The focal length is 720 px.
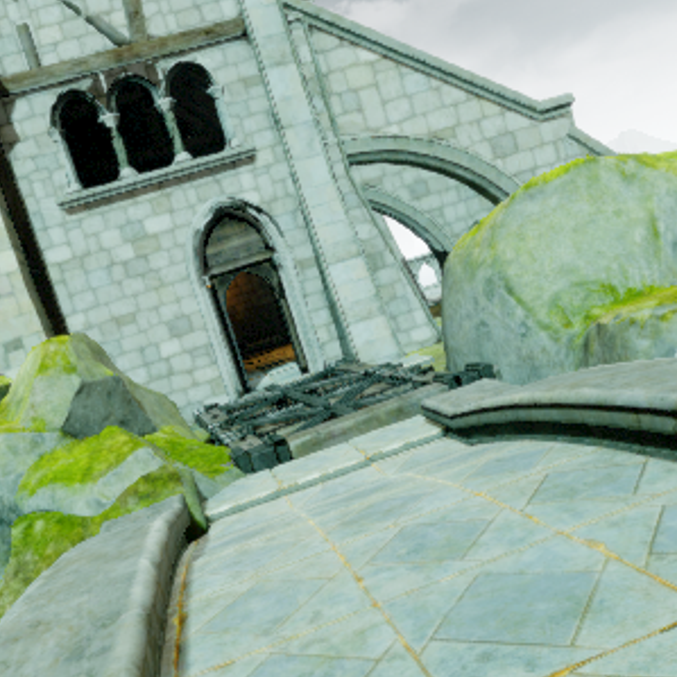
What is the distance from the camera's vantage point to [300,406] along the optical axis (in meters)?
10.2

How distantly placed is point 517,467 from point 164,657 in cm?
229

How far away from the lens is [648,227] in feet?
24.6

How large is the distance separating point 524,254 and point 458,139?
6.16 metres

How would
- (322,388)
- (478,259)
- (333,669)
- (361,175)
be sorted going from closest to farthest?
(333,669) → (478,259) → (322,388) → (361,175)

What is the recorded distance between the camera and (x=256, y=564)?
397 centimetres

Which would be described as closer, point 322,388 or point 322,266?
point 322,388

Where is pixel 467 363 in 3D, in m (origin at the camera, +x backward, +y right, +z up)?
(-8.57, 1.50, -0.30)

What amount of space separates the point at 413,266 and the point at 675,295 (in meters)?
23.7

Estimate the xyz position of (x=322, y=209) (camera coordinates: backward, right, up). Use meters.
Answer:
(-12.75, -0.30, 2.25)

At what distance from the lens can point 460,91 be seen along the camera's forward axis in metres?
13.5

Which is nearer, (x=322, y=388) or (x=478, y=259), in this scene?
(x=478, y=259)

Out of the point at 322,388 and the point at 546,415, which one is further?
the point at 322,388

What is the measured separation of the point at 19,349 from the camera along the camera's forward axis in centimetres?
1109

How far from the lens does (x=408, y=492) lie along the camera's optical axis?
15.1 feet

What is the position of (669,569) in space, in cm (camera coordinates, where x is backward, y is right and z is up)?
(-250, 112, -79)

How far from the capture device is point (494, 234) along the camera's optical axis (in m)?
8.29

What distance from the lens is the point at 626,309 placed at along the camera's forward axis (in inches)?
262

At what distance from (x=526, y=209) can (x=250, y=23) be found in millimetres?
6903

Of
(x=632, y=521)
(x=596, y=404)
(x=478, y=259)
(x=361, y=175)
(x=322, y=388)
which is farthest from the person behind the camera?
(x=361, y=175)

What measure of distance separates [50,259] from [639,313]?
374 inches

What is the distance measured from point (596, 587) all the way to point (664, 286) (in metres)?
5.48

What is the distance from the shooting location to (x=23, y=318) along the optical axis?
11.1m
